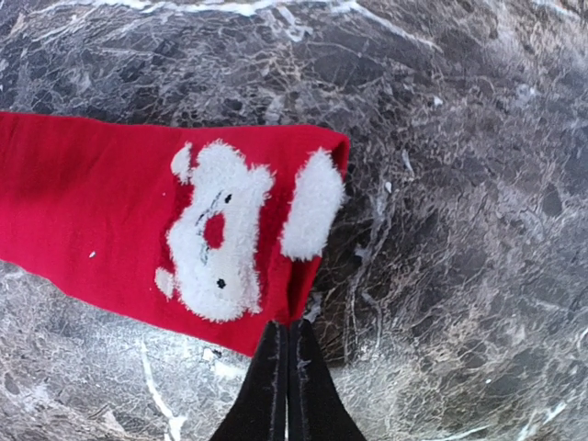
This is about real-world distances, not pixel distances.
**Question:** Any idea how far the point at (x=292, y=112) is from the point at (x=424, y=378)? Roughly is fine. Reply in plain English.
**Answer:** It comes to 13 cm.

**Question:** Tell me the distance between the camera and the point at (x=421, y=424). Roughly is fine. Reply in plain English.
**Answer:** That's 12 cm.

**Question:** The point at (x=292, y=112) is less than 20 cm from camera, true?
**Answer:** yes

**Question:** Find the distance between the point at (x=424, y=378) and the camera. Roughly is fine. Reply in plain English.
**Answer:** Maybe 12 cm.

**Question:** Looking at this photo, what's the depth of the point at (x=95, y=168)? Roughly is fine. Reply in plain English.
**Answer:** I'd say 11 cm.

